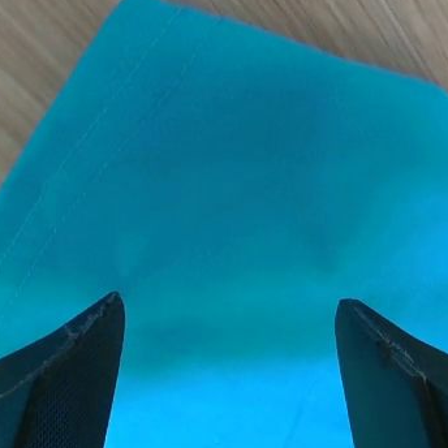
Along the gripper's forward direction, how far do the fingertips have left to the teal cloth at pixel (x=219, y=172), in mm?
25 millimetres
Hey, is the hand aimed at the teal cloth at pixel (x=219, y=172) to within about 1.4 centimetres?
no
